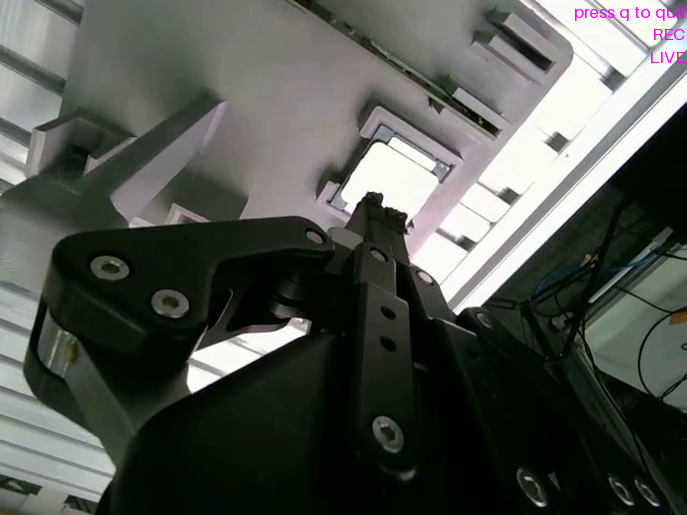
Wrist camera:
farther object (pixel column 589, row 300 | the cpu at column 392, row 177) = pixel column 589, row 300
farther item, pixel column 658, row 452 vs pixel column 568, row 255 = pixel column 658, row 452
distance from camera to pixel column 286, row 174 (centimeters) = 24.7
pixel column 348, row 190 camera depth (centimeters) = 23.6
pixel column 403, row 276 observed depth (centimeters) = 12.8
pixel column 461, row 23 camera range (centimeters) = 20.4
